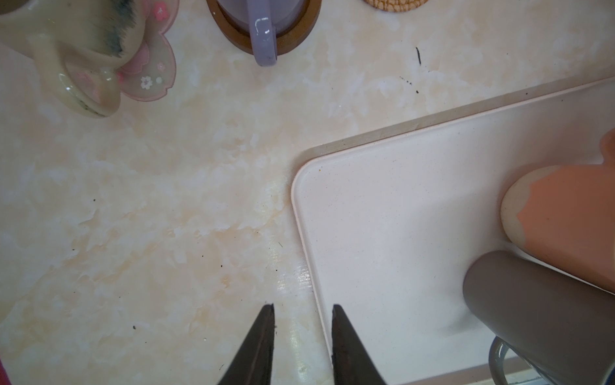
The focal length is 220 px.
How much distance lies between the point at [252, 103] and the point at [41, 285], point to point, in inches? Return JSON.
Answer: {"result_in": 11.8}
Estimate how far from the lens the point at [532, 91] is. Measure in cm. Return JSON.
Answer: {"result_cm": 22.7}
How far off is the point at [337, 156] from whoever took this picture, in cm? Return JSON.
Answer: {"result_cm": 22.6}
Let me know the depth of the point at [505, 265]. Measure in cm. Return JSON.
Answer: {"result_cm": 21.9}
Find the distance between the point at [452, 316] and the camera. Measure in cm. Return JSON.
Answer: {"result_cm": 25.5}
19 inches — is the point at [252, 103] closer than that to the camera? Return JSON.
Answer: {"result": true}
